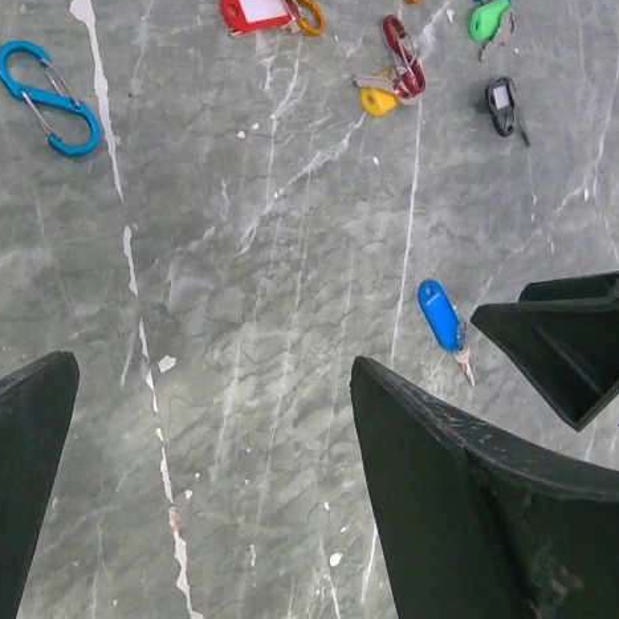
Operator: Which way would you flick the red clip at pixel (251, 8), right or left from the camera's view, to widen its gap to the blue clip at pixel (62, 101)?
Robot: right
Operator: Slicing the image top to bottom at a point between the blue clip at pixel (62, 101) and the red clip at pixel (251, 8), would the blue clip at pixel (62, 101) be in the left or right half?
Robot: left
